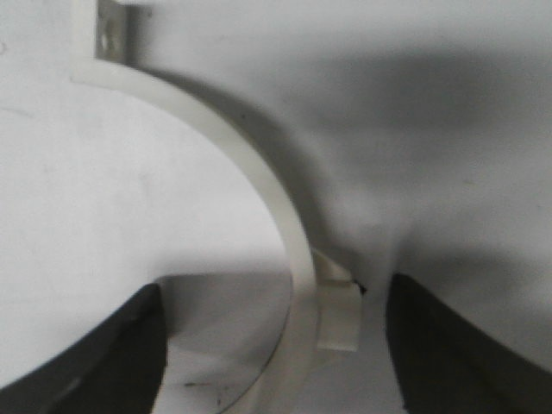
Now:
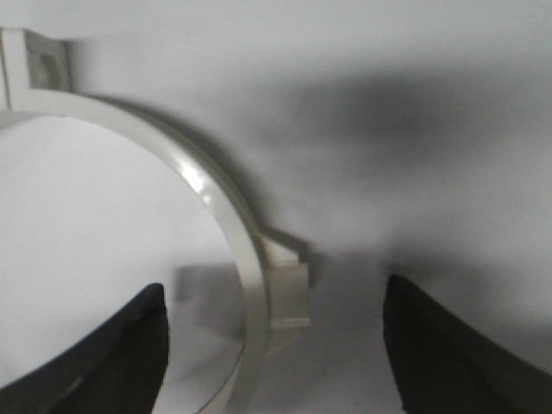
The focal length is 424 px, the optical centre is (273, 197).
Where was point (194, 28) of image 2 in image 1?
out of view
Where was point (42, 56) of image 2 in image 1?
moved
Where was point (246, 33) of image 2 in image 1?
out of view
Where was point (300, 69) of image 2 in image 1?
out of view
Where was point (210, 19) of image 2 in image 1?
out of view
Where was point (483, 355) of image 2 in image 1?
on the gripper
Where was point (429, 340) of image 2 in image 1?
on the gripper
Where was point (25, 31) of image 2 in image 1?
out of view
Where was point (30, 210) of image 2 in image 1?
out of view
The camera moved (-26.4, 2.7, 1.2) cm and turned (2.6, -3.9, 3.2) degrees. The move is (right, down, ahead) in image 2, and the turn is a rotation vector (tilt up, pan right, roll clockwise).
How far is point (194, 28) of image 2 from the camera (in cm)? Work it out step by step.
Match in image 1: out of view, so can't triangulate
Depth by eye ≈ 11.8 cm
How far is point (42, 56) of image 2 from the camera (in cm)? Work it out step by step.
Match in image 1: it moved, so can't triangulate
Depth by eye ≈ 11.0 cm
